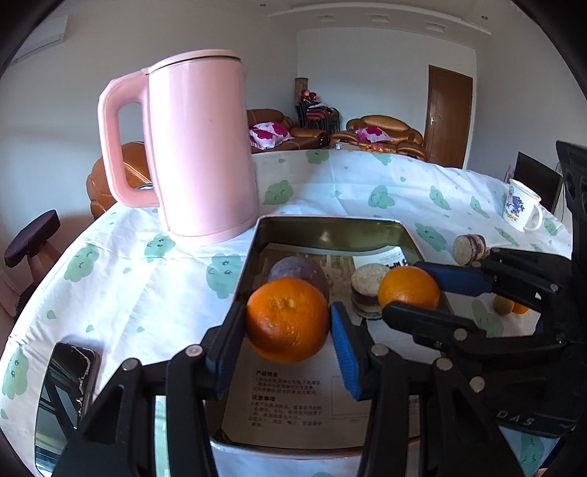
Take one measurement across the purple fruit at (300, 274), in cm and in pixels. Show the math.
True span ≈ 4.1 cm
Opposite edges: (273, 265), (327, 283)
Apparent span = sqrt((327 - 273)^2 + (283 - 265)^2) = 57 px
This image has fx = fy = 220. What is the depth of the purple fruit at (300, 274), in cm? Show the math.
Distance = focal length * true span / apparent span = 220 * 4.1 / 57 = 15.8 cm
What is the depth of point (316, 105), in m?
3.46
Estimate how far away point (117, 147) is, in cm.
17.5
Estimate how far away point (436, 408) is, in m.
0.05
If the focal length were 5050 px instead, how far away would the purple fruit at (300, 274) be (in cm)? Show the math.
Distance = focal length * true span / apparent span = 5050 * 4.1 / 57 = 363.2 cm
